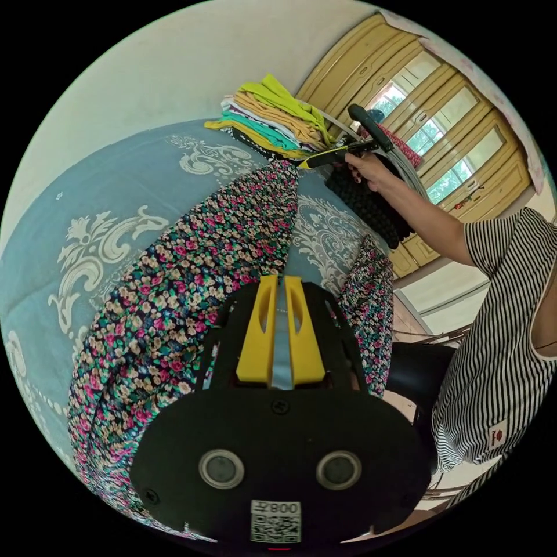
Say how far the surface at x=357, y=237 is from the surface at x=416, y=304. [inches]
90.2 inches
I want to know how far the surface at x=369, y=199 is from the surface at x=205, y=180. [inches]
30.8 inches
What's the z-distance of the surface at x=369, y=199 from the camera? [inches]
28.5 inches
What is the depth value of the surface at x=167, y=376? [inches]
7.9 inches
Please report the distance between the lens and the surface at x=205, y=180. [inches]
16.8 inches
In terms of distance from the camera, by what margin does the surface at x=416, y=304 exceed the surface at x=302, y=225? [inches]
58.4 inches
